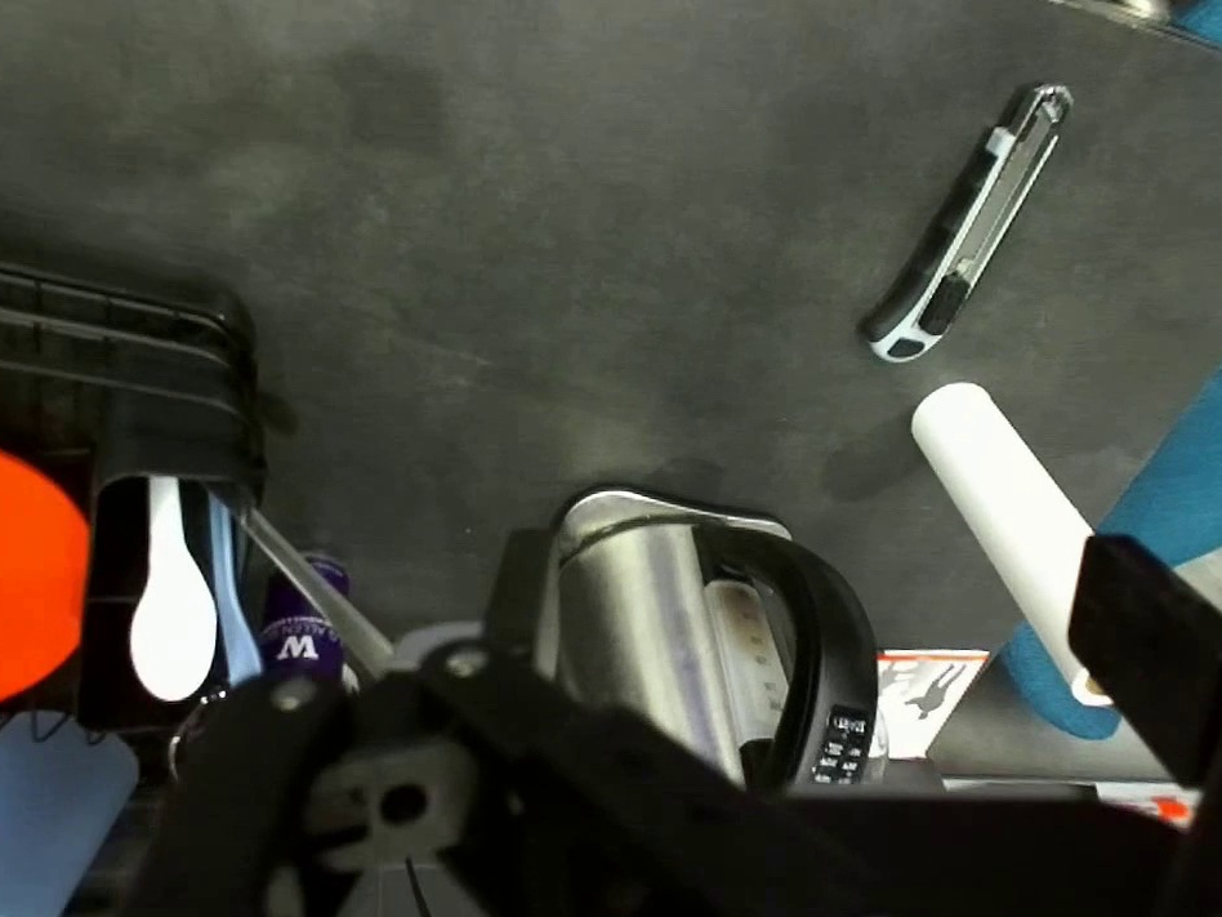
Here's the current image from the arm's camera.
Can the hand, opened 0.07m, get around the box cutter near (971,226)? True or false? True
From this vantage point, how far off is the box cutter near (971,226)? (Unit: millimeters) The box cutter near (971,226) sits about 504mm away.
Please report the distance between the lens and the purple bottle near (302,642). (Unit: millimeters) Estimated at 549mm.
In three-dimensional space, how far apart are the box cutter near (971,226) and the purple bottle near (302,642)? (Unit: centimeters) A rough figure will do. Somewhere around 44cm.
